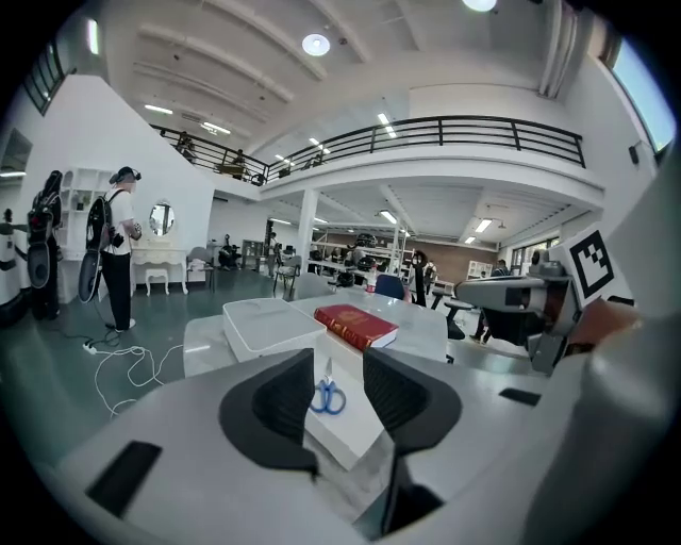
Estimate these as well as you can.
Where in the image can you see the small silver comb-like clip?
No small silver comb-like clip in view, so I can't say.

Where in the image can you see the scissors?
column 328, row 396

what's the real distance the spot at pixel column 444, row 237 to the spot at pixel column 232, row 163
27 feet.

